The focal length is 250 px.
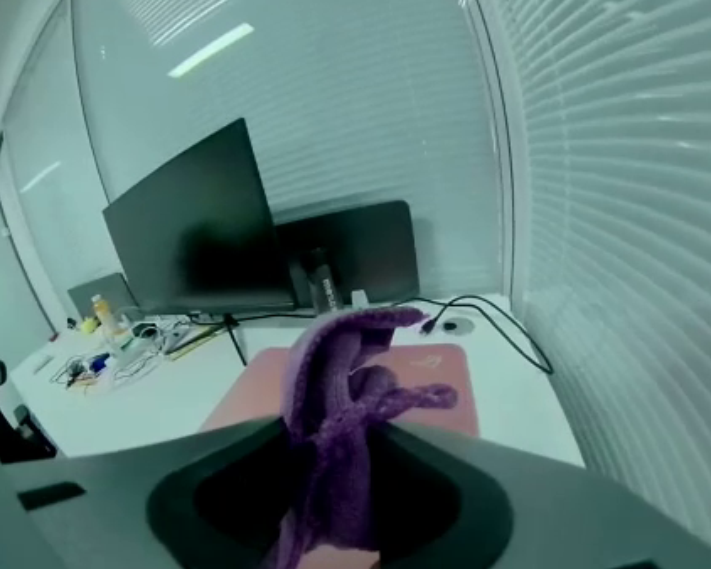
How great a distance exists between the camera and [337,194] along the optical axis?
0.60 m

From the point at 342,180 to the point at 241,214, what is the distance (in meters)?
0.26

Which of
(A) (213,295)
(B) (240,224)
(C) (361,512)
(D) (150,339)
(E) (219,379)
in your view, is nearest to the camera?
(C) (361,512)

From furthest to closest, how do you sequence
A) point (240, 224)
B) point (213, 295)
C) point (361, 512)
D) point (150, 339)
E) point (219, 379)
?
point (150, 339)
point (213, 295)
point (219, 379)
point (240, 224)
point (361, 512)

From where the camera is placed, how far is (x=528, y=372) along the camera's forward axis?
0.36 meters

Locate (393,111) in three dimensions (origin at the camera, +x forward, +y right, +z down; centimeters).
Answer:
(49.6, 8.7, -37.3)

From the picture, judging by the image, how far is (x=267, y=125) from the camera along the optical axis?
1.805 ft

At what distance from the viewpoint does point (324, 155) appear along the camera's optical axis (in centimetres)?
56.4

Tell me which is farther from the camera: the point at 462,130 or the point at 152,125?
the point at 152,125

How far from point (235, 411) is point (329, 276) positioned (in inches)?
12.97

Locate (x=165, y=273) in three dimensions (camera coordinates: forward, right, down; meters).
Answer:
(0.569, -0.497, -0.034)

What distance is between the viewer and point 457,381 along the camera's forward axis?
38.3 cm

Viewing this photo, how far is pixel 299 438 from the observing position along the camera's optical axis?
0.08m

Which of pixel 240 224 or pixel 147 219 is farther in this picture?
pixel 147 219

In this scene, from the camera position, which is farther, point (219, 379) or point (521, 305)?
point (521, 305)

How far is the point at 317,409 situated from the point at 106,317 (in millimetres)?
1300

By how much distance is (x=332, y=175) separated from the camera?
0.58 metres

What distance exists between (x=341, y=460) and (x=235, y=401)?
441 mm

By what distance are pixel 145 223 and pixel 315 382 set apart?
70.3 centimetres

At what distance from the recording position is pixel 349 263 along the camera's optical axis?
1.974 feet

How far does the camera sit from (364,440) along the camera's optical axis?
79 mm

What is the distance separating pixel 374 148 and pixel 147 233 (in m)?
0.60

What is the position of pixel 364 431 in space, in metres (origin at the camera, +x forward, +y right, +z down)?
(0.080, 0.004, 0.051)
